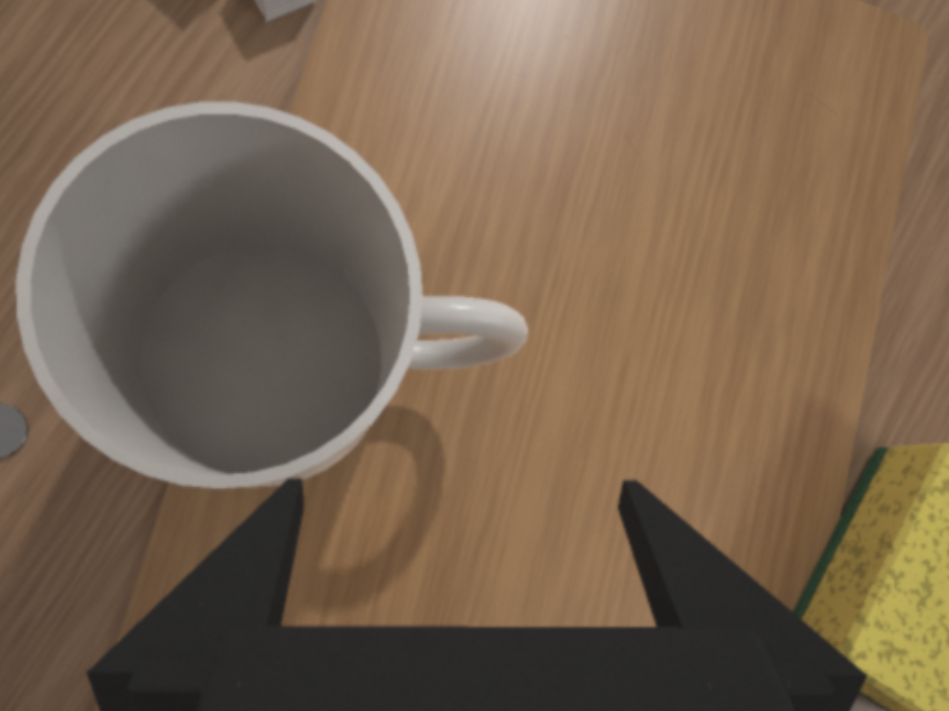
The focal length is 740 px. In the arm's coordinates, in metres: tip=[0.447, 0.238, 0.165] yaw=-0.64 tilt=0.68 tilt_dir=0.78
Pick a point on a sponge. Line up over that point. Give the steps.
Sponge: at (925, 586)
Where the gripper would land, going straight down: (410, 488)
Offset right in the image ≈ 0.175 m
Offset up in the image ≈ -0.033 m
Image right, in the arm's axes = (cos(yaw), sin(yaw)) = (cos(-0.64), sin(-0.64)) = (0.802, -0.597)
Image up, in the arm's axes = (-sin(yaw), cos(yaw)) = (0.597, 0.802)
Move = offset right * image right + offset up * image up = 0.175 * (0.802, -0.597) + (-0.033) * (0.597, 0.802) = (0.121, -0.131) m
Goal = tip + move = (0.447, 0.238) + (0.121, -0.131) = (0.568, 0.107) m
Length of the move = sqrt(0.121^2 + (-0.131)^2) = 0.178 m
Already lined up (within 0.02 m)? 0.178 >= 0.02, so no
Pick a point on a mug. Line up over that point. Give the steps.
Mug: at (233, 298)
Where the gripper would land, going straight down: (410, 488)
Offset right in the image ≈ -0.065 m
Offset up in the image ≈ 0.067 m
Image right, in the arm's axes = (cos(yaw), sin(yaw)) = (cos(-0.64), sin(-0.64)) = (0.802, -0.597)
Image up, in the arm's axes = (-sin(yaw), cos(yaw)) = (0.597, 0.802)
Move = offset right * image right + offset up * image up = -0.065 * (0.802, -0.597) + 0.067 * (0.597, 0.802) = (-0.012, 0.093) m
Goal = tip + move = (0.447, 0.238) + (-0.012, 0.093) = (0.435, 0.331) m
Length of the move = sqrt((-0.012)^2 + 0.093^2) = 0.094 m
Already lined up (within 0.02 m)? 0.094 >= 0.02, so no
